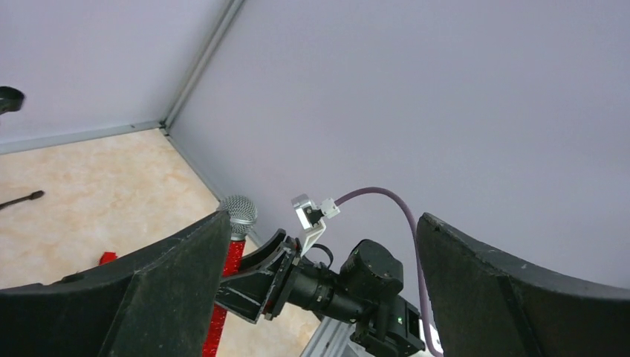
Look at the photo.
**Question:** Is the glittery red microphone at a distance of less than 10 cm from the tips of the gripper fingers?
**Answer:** no

